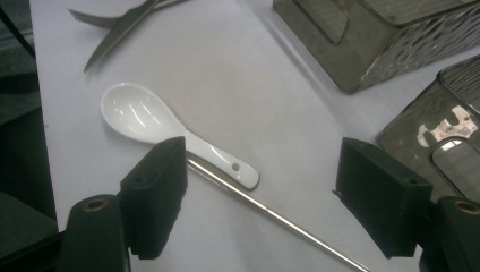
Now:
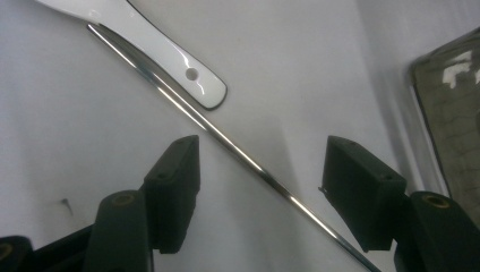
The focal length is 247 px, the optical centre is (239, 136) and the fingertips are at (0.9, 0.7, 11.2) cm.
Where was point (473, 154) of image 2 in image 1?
[443, 191]
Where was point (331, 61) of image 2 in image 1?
[323, 145]
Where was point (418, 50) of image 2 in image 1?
[376, 128]
